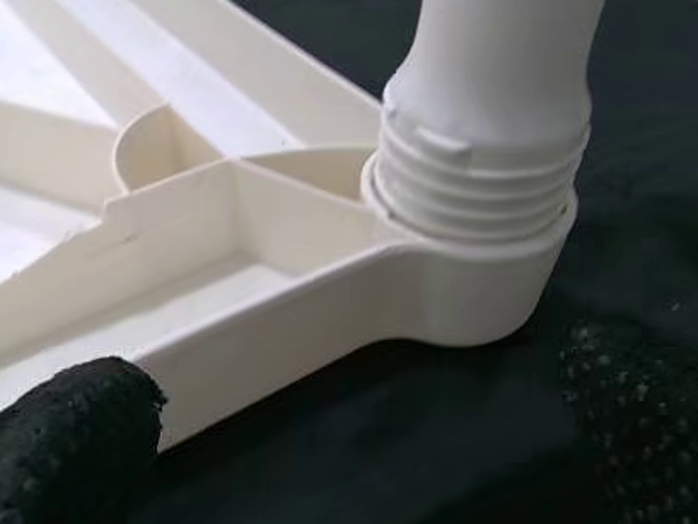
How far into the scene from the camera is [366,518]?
0.14 meters

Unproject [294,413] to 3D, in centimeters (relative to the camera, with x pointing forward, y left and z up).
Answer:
(16.3, 1.3, -3.6)

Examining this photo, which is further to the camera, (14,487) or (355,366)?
(355,366)

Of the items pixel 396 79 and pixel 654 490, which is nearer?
pixel 654 490

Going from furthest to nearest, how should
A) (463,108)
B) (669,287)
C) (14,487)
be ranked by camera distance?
(669,287) → (463,108) → (14,487)

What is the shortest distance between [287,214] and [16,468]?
11.9 centimetres

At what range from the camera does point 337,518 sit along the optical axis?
142 mm

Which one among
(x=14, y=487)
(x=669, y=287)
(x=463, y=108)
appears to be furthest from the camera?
(x=669, y=287)

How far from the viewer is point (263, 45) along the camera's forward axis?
23.1cm

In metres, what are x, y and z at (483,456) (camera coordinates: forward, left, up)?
(0.156, -0.031, -0.044)

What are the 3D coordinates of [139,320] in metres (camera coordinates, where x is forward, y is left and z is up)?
(0.173, 0.053, -0.015)

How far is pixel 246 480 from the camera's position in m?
0.15

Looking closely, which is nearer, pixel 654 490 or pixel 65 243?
pixel 654 490

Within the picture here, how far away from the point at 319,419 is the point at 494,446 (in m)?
0.04

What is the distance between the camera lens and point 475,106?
14.7cm

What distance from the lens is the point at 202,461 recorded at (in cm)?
15.1

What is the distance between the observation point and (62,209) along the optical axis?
0.20 m

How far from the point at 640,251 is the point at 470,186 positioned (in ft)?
0.29

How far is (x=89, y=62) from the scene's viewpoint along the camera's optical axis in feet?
0.82

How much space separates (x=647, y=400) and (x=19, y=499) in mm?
67

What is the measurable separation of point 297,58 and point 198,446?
127 mm

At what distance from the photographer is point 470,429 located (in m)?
0.16

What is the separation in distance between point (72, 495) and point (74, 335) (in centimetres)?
10.6
